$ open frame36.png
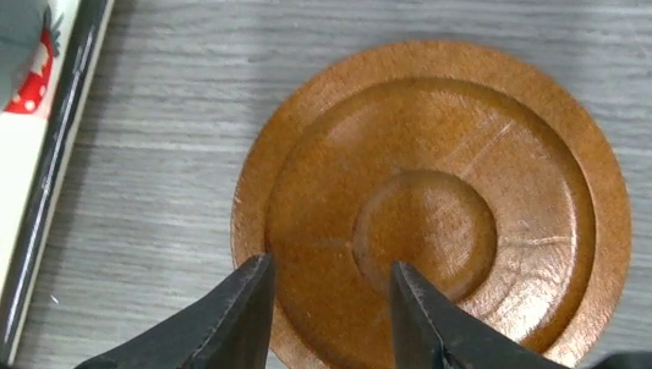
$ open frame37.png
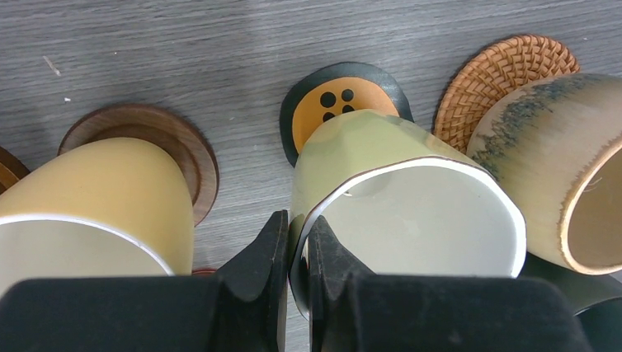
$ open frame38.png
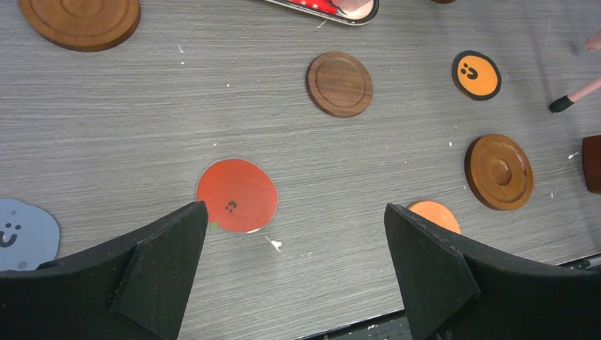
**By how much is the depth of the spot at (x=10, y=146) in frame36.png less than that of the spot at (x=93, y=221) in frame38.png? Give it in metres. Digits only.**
0.124

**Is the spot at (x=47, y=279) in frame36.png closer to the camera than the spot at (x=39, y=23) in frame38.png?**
yep

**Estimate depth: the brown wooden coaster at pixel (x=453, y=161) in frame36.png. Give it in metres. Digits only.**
0.141

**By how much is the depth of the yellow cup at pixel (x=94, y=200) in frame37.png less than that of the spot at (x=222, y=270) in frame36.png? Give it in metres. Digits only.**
0.052

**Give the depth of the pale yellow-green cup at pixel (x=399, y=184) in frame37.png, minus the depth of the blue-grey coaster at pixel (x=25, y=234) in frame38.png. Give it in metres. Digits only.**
-0.081

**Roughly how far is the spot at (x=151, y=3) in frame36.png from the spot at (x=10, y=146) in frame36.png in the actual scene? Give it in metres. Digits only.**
0.062

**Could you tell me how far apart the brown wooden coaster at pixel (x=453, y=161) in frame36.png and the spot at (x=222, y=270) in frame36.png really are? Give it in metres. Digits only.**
0.078

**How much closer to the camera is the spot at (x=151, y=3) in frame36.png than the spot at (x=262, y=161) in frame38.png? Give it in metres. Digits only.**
0.186

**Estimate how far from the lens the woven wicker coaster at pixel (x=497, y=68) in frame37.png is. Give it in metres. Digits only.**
0.225

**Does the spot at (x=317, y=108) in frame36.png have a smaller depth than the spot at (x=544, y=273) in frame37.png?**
yep

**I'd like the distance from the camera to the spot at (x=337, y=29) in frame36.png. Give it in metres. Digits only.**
0.153

